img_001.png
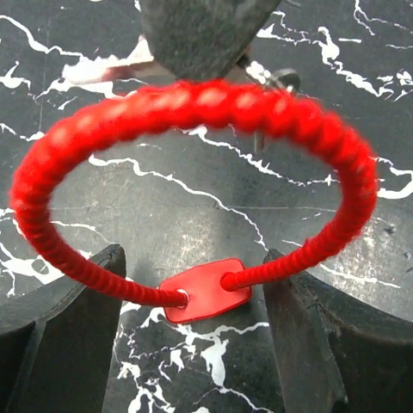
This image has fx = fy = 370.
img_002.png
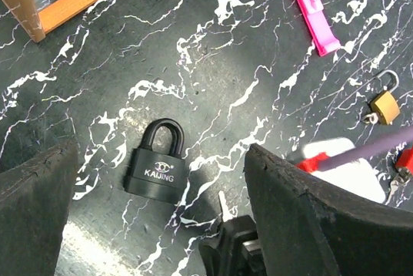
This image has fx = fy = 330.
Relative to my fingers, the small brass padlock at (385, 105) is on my right.
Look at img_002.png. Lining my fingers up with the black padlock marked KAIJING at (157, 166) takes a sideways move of 5 millimeters to the left.
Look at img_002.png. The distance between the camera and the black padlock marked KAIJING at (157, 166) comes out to 344 millimeters.
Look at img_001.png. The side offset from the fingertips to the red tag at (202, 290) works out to 4 millimeters to the right.
